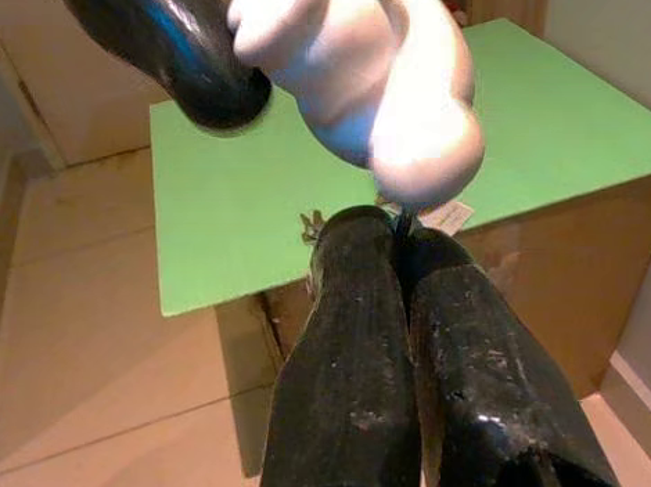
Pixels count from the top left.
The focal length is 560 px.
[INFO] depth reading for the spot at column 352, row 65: 79 mm.
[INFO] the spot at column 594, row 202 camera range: 567 mm.
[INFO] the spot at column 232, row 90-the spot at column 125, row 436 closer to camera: The spot at column 232, row 90.
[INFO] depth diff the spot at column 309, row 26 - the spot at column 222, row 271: -487 mm.
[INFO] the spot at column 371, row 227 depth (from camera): 87 mm.
